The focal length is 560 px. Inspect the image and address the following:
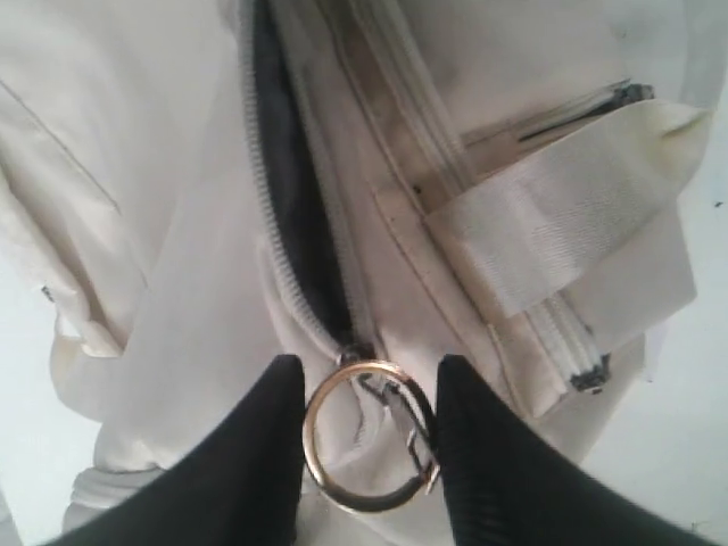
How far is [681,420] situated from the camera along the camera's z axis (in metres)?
0.316

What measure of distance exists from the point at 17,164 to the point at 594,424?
0.323m

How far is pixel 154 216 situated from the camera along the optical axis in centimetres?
29.0

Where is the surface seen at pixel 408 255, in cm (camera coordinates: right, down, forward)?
(1.4, 0.2, 16.9)

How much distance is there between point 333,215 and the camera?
0.161m

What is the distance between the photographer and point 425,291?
168 mm

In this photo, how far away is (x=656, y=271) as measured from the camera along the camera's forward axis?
19.2 centimetres

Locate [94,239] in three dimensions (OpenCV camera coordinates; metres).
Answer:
(-0.158, -0.005, 0.334)

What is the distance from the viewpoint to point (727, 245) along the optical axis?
28.0cm

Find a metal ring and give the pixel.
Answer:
(309, 441)

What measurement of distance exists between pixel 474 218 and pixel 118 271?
24.9 cm

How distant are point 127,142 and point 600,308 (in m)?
0.227

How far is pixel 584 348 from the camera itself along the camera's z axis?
0.162 meters

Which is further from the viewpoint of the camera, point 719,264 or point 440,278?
point 719,264

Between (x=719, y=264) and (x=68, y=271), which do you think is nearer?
(x=719, y=264)

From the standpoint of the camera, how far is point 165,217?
0.930 feet

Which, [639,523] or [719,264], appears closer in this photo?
[639,523]

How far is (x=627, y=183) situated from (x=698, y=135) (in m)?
0.058
